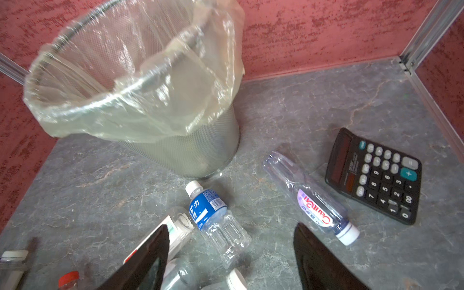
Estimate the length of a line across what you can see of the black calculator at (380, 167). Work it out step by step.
Actual size ≈ 11.6 cm
Edges: (365, 204), (389, 147)
Apparent size = sqrt((389 - 365)^2 + (204 - 147)^2) = 62 px
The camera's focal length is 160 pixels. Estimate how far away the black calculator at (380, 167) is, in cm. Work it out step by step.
Distance from the camera = focal length * actual size / apparent size = 160 * 11.6 / 62 = 29.9 cm
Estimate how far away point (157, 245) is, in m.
0.081
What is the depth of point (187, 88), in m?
0.167
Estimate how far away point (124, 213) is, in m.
0.406
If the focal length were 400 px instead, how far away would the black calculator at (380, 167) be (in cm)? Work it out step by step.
Distance from the camera = focal length * actual size / apparent size = 400 * 11.6 / 62 = 74.8 cm
